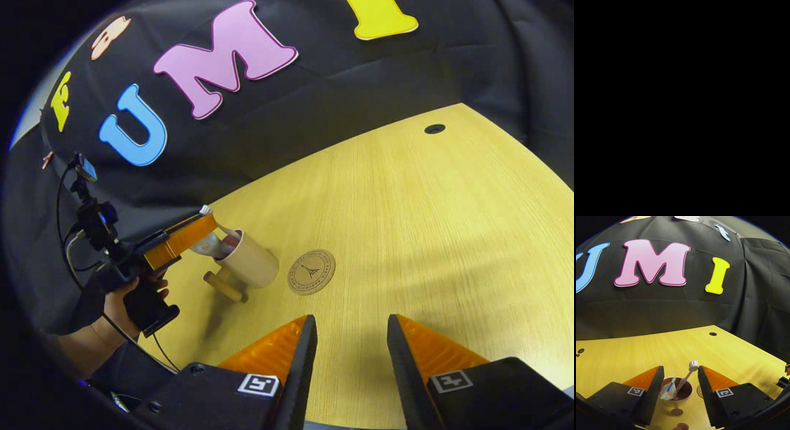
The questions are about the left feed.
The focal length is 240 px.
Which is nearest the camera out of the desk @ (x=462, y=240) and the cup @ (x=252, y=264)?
the desk
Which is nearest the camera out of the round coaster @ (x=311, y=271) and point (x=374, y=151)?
the round coaster @ (x=311, y=271)
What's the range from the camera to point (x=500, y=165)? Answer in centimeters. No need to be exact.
27 centimeters
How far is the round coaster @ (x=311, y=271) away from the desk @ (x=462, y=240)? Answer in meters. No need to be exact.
0.24 meters
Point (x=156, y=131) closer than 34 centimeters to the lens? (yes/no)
no
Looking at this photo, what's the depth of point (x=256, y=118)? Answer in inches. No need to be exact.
26 inches
